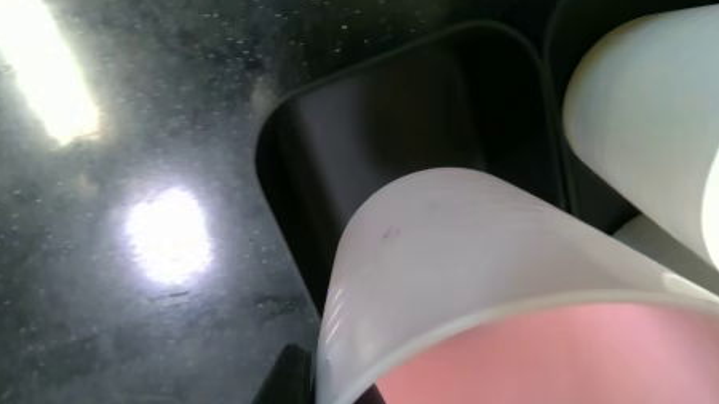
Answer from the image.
Is the white cup at 707,122 less than 28 cm out from the lens? Write 1 for yes and 0 for no.
Answer:
1
What's the distance to the surface at 37,186 from the camera position?
Answer:
From the lens, the surface at 37,186 is about 17.8 cm away.
What depth does the camera see the surface at 510,403 at?
Answer:
Relative to the camera, the surface at 510,403 sits at a depth of 13.6 cm.
How far is the white cup at 707,122 to the surface at 122,312?
Answer:
Taking depth into account, the white cup at 707,122 and the surface at 122,312 are 20.6 cm apart.
distance the surface at 37,186 and the surface at 310,120
Answer:
distance from the surface at 37,186 to the surface at 310,120 is roughly 10.5 cm
What distance separates the surface at 408,165 from the surface at 405,171?
Answer:
distance from the surface at 408,165 to the surface at 405,171 is roughly 0.3 cm
I'd like the distance from the camera to the surface at 405,171.
Answer:
The surface at 405,171 appears at a camera distance of 20.6 cm.
Report the depth value at the surface at 408,165.
Answer:
The surface at 408,165 is at a depth of 20.5 cm.
